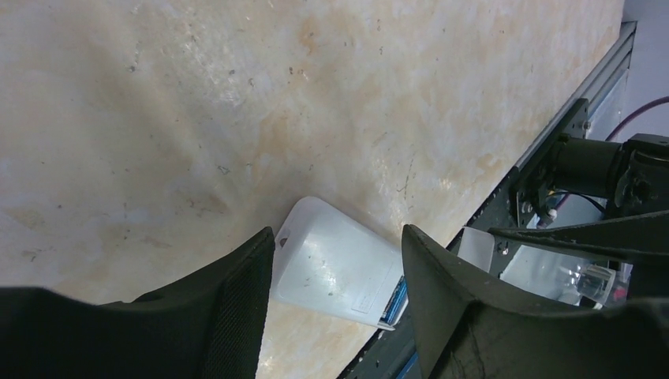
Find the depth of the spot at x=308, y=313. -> 20.3 centimetres
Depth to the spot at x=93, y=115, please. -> 11.1 centimetres
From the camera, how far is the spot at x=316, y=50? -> 16.1 centimetres
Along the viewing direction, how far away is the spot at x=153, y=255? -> 13.5 centimetres
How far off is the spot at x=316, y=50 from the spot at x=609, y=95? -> 56.1 centimetres
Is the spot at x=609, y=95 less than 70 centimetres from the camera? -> yes
